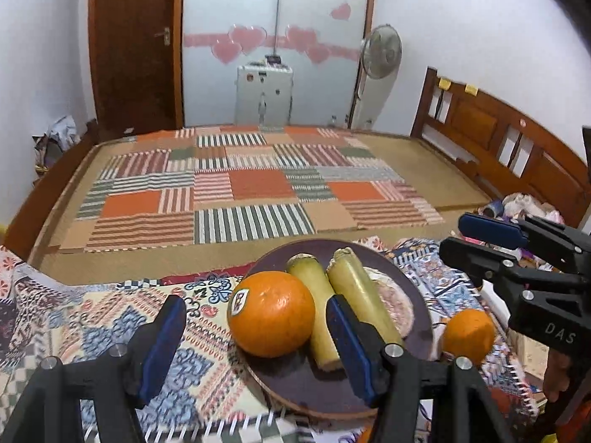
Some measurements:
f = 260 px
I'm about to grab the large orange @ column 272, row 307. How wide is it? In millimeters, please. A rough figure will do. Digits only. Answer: 63
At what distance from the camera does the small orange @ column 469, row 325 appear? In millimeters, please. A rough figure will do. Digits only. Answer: 173
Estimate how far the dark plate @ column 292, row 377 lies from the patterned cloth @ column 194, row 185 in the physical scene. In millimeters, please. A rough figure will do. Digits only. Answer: 667
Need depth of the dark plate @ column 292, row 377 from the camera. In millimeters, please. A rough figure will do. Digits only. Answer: 181
